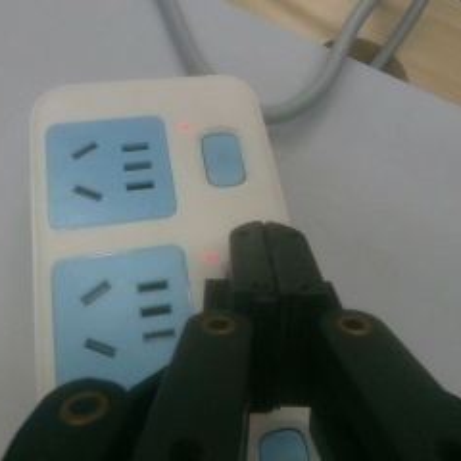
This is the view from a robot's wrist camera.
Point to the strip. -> (108, 106)
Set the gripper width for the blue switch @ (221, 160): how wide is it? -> About 1.2 centimeters
